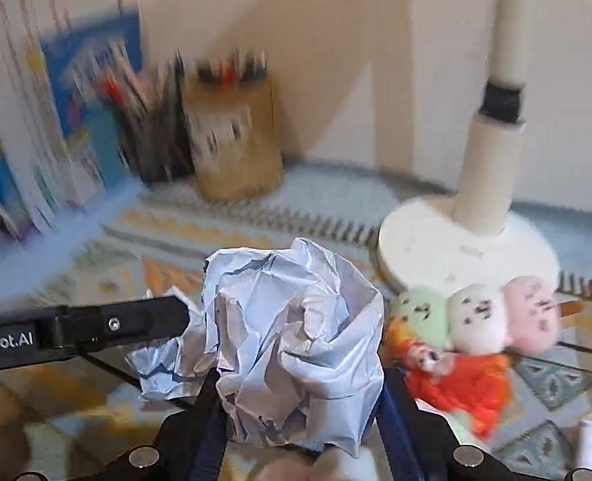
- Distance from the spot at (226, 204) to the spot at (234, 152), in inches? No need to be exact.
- 2 inches
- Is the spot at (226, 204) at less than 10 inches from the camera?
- no
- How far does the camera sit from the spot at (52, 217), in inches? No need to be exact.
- 16 inches
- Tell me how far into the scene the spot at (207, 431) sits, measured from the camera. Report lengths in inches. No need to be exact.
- 4 inches
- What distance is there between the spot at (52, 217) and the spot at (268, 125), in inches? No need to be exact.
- 11 inches
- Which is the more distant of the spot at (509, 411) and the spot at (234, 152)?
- the spot at (234, 152)
